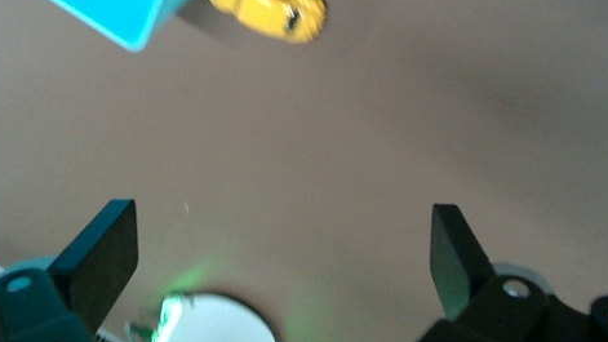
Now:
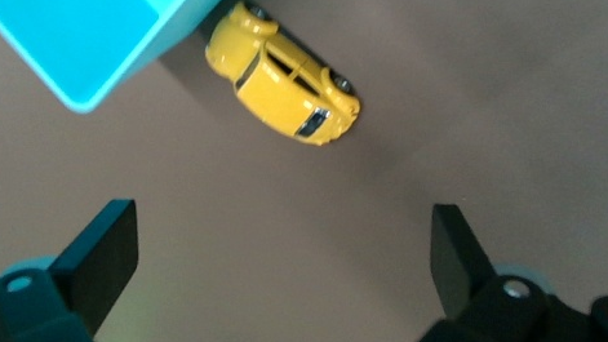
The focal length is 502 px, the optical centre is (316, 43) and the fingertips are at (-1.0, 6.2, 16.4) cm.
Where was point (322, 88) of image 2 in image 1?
out of view
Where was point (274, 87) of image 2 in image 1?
[258, 5]
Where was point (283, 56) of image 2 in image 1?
out of view
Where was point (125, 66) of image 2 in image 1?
[154, 9]
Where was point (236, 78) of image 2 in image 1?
[233, 8]
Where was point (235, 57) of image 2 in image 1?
out of view
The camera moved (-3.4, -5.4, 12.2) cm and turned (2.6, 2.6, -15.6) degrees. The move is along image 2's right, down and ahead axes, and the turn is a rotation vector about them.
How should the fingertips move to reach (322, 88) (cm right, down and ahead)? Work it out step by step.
Same point in image 1: out of view, so can't triangulate
Depth ≈ 30.5 cm
Right of the camera = (x − centre x) × depth ÷ focal length = (322 − 316) × 30.5 ÷ 502 = 0.4 cm
Down from the camera = (y − centre y) × depth ÷ focal length = (88 − 43) × 30.5 ÷ 502 = 2.7 cm
From the fingertips = (right, down, depth) − fingertips = (0.4, 2.7, 30.5) − (-1.0, 6.2, 16.4) = (1.4, -3.5, 14.1) cm
Is that point where the fingertips would close? no
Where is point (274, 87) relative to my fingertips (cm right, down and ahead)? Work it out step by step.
Same point in image 1: (258, 5)
Lens distortion: small
With the camera's turn undone = (258, 5) rotated by (-2.6, -2.6, 15.6) degrees = (245, 10)
Disparity in y = 10 − 87 = -77 px
Pixels from centre = 10 − 43 = -33 px
Depth = (focal length × move down − pixels from centre × move ahead) ÷ disparity = (502 × (-5.4) − (-33) × 12.2) ÷ (-77) = (-2710.8 − (-402.6)) ÷ (-77) = -2308.2 ÷ (-77) = 30.0 cm
Right of the camera = (x − centre x) × depth ÷ focal length = (274 − 316) × 30.0 ÷ 502 = -2.5 cm
Down from the camera = (y − centre y) × depth ÷ focal length = (87 − 43) × 30.0 ÷ 502 = 2.6 cm
From the fingertips = (right, down, depth) − fingertips = (-2.5, 2.6, 30.0) − (-1.0, 6.2, 16.4) = (-1.5, -3.6, 13.6) cm
Is that point where the fingertips would close? no
